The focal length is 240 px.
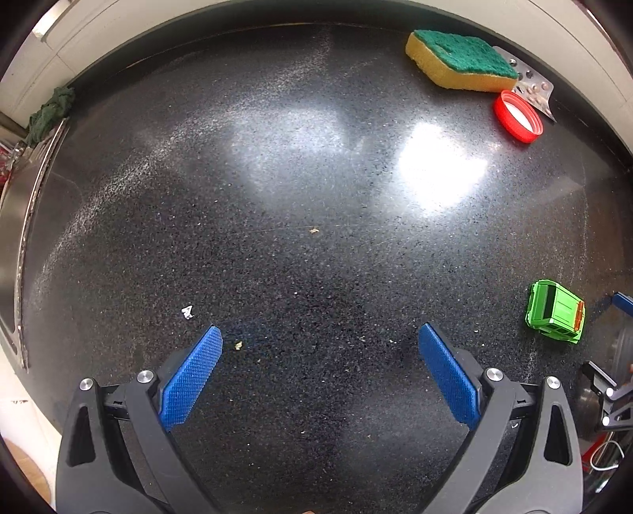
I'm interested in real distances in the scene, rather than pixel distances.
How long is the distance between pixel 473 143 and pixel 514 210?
87mm

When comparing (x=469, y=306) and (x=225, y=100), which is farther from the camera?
(x=225, y=100)

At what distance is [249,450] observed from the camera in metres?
0.164

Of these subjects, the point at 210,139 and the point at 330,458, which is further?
the point at 210,139

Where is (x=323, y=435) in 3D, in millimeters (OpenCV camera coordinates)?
(6, 152, 167)

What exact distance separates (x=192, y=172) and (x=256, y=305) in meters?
0.145

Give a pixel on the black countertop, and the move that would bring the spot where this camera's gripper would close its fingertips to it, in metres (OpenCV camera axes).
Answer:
[300, 189], offset (-0.014, -0.092, 0.071)

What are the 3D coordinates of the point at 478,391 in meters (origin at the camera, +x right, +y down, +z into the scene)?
(0.055, 0.046, 0.060)

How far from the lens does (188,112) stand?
222mm

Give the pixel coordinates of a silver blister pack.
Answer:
(530,87)

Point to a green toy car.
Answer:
[556,316]

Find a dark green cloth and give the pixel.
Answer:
(49, 115)

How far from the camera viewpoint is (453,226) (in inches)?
7.63

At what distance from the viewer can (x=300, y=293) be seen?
188 millimetres

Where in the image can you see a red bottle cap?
(517, 121)

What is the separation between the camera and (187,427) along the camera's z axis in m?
0.168

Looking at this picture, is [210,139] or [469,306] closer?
[469,306]

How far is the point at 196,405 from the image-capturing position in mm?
172

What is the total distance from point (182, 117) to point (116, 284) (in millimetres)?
203

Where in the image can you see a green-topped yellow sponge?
(461, 61)

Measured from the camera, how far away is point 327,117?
0.704 feet

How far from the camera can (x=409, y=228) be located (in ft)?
0.638

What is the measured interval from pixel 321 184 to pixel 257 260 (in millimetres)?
84
